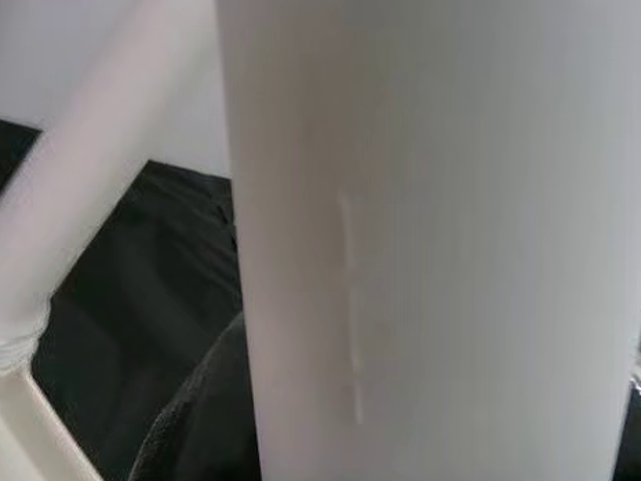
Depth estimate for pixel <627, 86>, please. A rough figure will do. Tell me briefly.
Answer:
The picture puts pixel <627, 86> at a depth of 46 mm.
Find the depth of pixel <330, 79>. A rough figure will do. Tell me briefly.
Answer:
The camera sees pixel <330, 79> at a depth of 48 mm.
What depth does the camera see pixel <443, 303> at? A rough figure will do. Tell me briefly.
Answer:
Judging by eye, pixel <443, 303> is 51 mm from the camera.
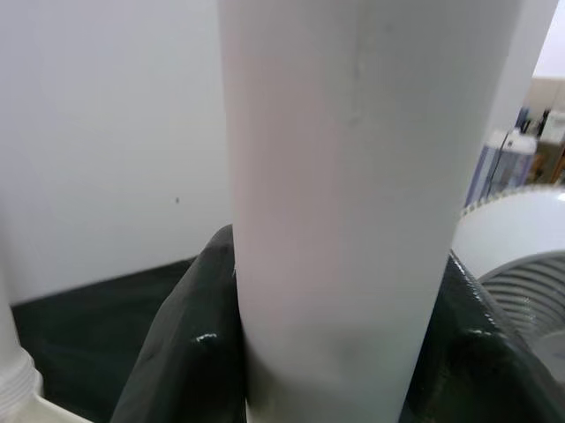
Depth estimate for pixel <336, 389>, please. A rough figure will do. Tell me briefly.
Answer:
The picture puts pixel <336, 389> at a depth of 58 mm.
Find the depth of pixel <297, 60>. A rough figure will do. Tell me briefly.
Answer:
The camera sees pixel <297, 60> at a depth of 47 mm.
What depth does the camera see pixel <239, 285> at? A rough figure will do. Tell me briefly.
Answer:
Judging by eye, pixel <239, 285> is 60 mm from the camera.
